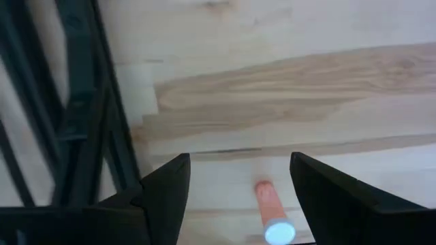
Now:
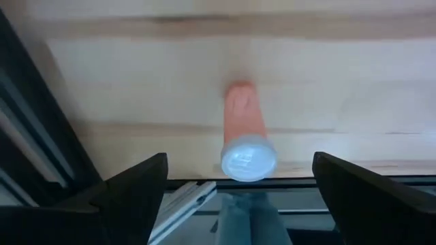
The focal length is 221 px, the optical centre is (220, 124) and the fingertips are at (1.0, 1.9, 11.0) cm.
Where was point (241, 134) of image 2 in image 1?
[273, 217]
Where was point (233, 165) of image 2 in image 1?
[271, 237]
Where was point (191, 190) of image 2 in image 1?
out of view
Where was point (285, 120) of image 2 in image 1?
[293, 201]
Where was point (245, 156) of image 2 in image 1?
[277, 231]
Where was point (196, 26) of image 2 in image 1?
[238, 154]
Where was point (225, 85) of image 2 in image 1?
[254, 183]
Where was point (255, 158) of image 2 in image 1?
[282, 231]
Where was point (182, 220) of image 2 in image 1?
out of view
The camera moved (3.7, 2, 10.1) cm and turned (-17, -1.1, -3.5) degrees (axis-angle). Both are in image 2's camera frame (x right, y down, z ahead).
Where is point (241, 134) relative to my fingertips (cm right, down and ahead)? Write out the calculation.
Same point in image 1: (273, 217)
Lens distortion: small
Without the rotation = (273, 217) rotated by (17, 1.1, 3.5) degrees = (270, 150)
Parallax in x = 270 - 241 = 29 px
Pixels from centre = 270 - 220 = 50 px
Depth = (focal length · move right - pixels from centre · move ahead) / parallax = (221 · 3.7 - 50 · 10.1) / 29 = (817.7 - 505) / 29 = 312.7 / 29 = 10.8 cm
Right of the camera = (x - centre x) · depth / focal length = (241 - 220) · 10.8 / 221 = 1.0 cm
Down from the camera = (y - centre y) · depth / focal length = (134 - 124) · 10.8 / 221 = 0.5 cm
From the fingertips = (right, down, depth) - fingertips = (1.0, 0.5, 10.8) - (1.0, 1.9, 11.0) = (0.0, -1.4, -0.2) cm
Between the fingers? maybe
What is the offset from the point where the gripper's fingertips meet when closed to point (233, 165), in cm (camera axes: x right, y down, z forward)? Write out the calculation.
Same point in image 1: (271, 237)
Lens distortion: small
Without the rotation = (271, 237) rotated by (17, 1.1, 3.5) degrees = (266, 166)
Parallax in x = 266 - 233 = 33 px
Pixels from centre = 266 - 220 = 46 px
Depth = (focal length · move right - pixels from centre · move ahead) / parallax = (221 · 3.7 - 46 · 10.1) / 33 = (817.7 - 464.6) / 33 = 353.1 / 33 = 10.7 cm
Right of the camera = (x - centre x) · depth / focal length = (233 - 220) · 10.7 / 221 = 0.6 cm
Down from the camera = (y - centre y) · depth / focal length = (165 - 124) · 10.7 / 221 = 2.0 cm
From the fingertips = (right, down, depth) - fingertips = (0.6, 2.0, 10.7) - (1.0, 1.9, 11.0) = (-0.4, 0.1, -0.3) cm
Between the fingers? yes
